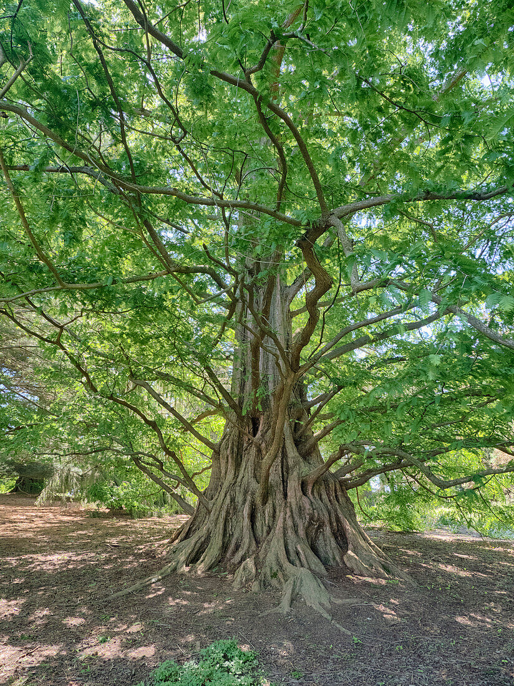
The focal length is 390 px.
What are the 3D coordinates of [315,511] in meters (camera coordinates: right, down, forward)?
(0.84, 2.39, 5.52)

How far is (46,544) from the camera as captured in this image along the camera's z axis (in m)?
6.62

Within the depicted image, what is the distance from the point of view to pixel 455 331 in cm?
253

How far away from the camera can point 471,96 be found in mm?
3670

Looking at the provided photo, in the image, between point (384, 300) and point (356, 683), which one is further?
point (356, 683)

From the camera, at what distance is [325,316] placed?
16.2 feet

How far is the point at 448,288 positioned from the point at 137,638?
3.75m

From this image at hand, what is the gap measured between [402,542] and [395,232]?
6300 mm

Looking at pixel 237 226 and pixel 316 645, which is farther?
pixel 237 226

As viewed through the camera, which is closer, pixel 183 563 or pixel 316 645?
pixel 316 645

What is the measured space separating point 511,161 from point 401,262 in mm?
1209

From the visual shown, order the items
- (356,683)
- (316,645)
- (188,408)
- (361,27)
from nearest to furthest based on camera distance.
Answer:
(361,27) < (356,683) < (316,645) < (188,408)

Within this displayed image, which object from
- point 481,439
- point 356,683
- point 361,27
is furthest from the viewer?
point 481,439

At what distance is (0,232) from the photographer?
3764 mm

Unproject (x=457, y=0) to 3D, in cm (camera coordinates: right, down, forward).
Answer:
(174, -297, 337)

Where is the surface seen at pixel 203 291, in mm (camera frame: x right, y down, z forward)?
(-713, -680, 5133)

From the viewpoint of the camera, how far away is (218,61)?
2.59 metres

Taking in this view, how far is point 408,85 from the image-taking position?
3.44 meters

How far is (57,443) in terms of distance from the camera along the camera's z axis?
6.32 metres

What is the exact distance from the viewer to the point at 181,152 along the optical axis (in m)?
3.11

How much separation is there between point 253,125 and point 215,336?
3.08 metres

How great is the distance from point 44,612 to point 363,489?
22.9ft

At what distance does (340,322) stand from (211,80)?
299 cm
